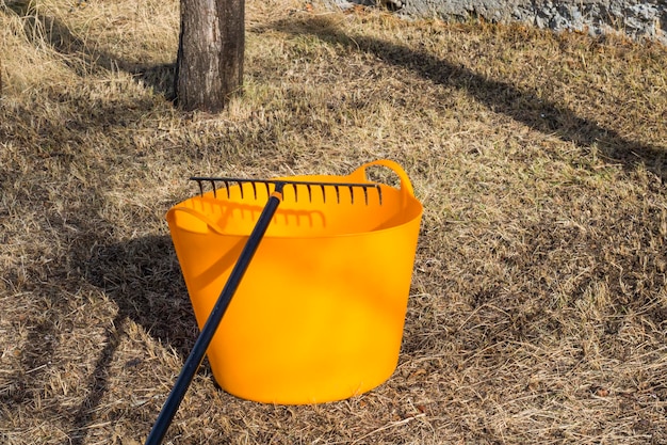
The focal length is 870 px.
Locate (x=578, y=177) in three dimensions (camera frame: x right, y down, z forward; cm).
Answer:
(108, -20, 387)

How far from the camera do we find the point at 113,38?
5.59 m

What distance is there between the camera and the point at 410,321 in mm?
3176

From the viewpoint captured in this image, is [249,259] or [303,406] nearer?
[249,259]

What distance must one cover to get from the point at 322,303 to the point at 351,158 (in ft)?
6.00

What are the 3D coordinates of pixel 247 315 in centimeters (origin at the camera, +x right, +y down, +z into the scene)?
(-24, 26, 249)

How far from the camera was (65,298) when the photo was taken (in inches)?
132

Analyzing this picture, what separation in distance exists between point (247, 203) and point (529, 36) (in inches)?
113

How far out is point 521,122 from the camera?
438 centimetres

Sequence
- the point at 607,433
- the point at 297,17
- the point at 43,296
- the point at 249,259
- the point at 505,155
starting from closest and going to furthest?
the point at 249,259
the point at 607,433
the point at 43,296
the point at 505,155
the point at 297,17

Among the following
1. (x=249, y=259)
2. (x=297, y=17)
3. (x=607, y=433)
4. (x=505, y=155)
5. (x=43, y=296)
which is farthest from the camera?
(x=297, y=17)

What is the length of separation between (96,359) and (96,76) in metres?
2.46

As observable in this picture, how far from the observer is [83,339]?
3.11 m

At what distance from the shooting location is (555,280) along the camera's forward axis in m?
3.29

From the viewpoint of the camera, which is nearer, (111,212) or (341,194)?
(341,194)

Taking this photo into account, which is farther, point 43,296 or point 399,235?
point 43,296

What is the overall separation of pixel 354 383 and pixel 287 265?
493 mm

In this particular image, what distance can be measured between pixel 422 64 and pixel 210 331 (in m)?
3.37

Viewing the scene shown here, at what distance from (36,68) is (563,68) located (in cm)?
297

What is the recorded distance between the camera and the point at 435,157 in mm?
4148

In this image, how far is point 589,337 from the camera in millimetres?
2990

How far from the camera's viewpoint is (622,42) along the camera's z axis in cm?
494

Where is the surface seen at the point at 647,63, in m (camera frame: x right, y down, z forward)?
(1.69, -0.86, 4.71)
